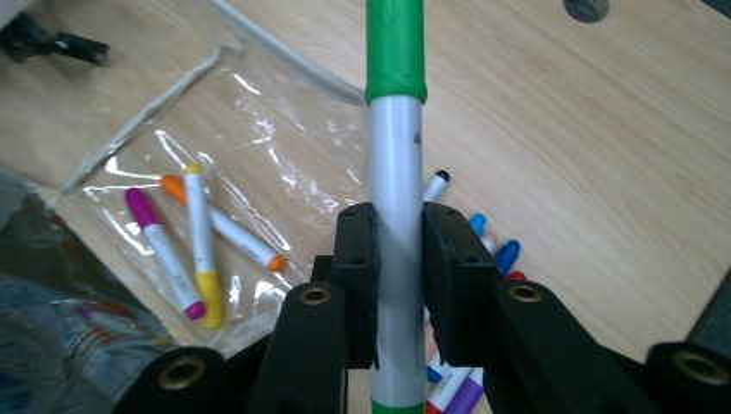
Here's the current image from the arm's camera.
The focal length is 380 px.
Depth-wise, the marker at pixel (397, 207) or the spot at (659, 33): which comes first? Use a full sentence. Between the marker at pixel (397, 207) and the spot at (659, 33), the lens is nearest to the marker at pixel (397, 207).
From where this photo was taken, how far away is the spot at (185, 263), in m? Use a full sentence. The estimated depth of the spot at (185, 263) from the camera is 0.321 meters.
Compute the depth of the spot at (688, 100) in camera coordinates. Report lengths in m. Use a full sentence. The spot at (688, 100) is at a depth of 0.371 meters.
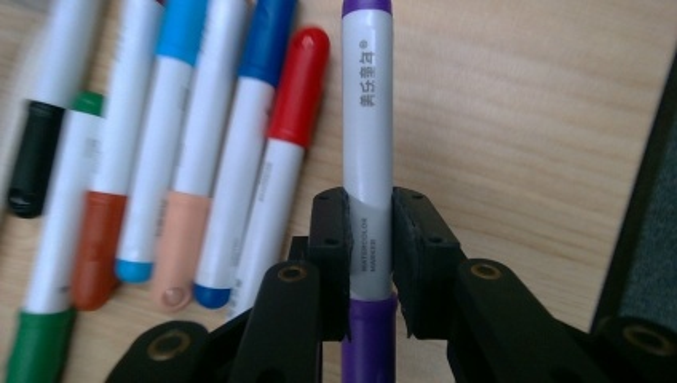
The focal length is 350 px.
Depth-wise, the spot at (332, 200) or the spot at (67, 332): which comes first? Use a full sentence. Between the spot at (332, 200) and the spot at (67, 332), the lens is nearest to the spot at (332, 200).
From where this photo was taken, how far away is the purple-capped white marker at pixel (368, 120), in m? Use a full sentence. The estimated depth of the purple-capped white marker at pixel (368, 120) from the camera is 0.090 meters.
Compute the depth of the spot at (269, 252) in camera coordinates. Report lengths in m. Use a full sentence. The spot at (269, 252) is at a depth of 0.132 meters.
